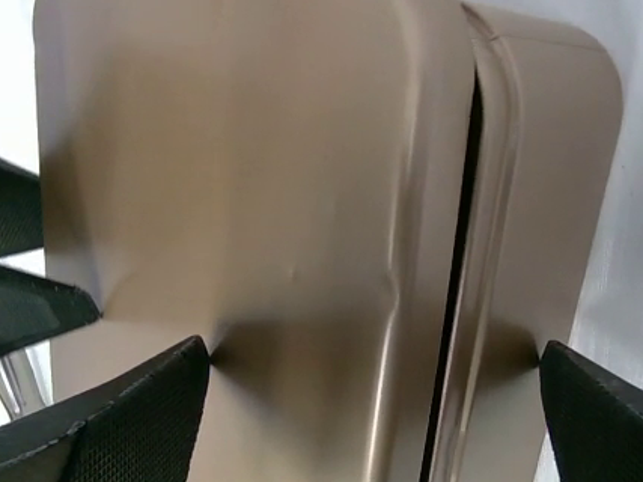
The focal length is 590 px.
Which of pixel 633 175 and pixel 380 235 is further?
pixel 633 175

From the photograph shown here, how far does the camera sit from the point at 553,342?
0.456ft

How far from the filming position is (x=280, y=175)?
11.9cm

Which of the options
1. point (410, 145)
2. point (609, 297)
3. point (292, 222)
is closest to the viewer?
point (410, 145)

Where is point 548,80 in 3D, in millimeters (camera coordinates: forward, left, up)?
(109, -43, 30)

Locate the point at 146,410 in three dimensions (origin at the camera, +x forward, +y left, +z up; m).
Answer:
(0.113, 0.033, -0.032)

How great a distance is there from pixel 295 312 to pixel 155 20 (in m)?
0.082

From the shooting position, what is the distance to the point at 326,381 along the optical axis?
11.7cm

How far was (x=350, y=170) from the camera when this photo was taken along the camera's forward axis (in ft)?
0.344

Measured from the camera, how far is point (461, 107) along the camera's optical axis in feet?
0.316

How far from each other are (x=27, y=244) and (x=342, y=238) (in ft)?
0.622

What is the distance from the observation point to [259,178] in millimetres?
125

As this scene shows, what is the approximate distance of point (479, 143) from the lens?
3.94 inches

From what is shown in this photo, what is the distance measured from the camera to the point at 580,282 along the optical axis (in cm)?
14.6

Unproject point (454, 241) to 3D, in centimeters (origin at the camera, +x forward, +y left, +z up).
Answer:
(10.3, -2.4, 0.0)

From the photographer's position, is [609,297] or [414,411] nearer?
[414,411]

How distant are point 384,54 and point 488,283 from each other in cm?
4.6

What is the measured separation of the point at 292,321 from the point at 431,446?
0.126ft

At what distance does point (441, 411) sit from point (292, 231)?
0.154ft

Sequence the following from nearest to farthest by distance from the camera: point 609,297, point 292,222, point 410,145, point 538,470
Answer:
point 410,145, point 292,222, point 609,297, point 538,470

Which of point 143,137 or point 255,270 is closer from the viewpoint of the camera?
point 255,270

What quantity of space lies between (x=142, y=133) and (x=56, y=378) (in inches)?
4.99

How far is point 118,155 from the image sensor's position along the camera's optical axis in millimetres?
176
